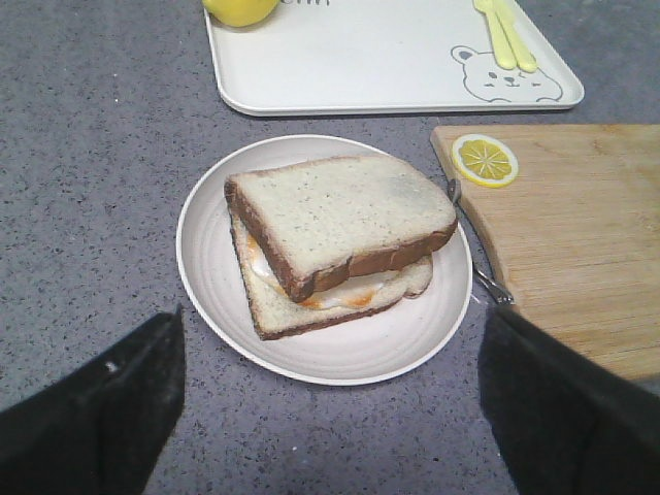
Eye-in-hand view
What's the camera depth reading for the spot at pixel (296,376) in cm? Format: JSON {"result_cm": 28.4}
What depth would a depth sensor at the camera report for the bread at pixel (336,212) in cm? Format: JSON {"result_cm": 31.9}
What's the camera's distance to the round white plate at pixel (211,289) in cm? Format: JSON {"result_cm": 31.9}
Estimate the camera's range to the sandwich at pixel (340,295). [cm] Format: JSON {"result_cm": 31.8}
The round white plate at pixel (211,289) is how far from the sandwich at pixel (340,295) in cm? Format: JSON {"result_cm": 8.1}
